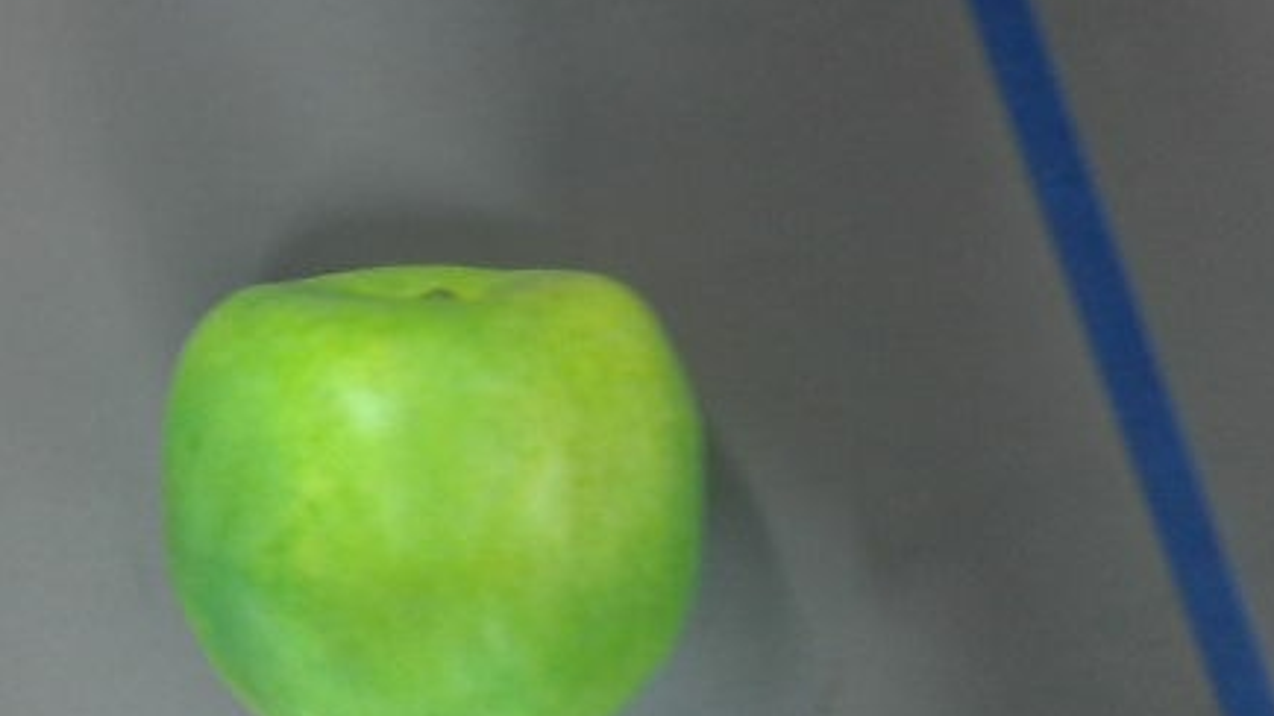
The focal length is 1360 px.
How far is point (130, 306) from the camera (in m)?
0.25
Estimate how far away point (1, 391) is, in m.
0.25
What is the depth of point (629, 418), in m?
0.18
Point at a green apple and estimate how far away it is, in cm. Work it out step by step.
Position in the image: (430, 468)
Endpoints: (165, 519), (700, 519)
Size in pixels = 700 - 165 = 535 px
Real size ~ 7.5 cm
Distance from the camera = focal length * real size / size in pixels = 1360 * 7.5 / 535 = 19.1 cm
